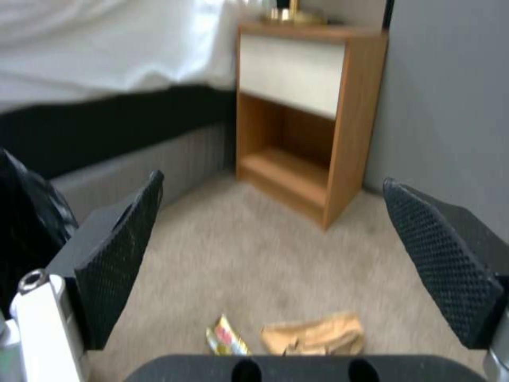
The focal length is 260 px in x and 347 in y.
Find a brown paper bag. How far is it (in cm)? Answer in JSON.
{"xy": [338, 333], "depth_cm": 48.5}
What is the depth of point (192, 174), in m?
0.94
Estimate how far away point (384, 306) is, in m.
0.59
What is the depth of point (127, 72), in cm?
63.6
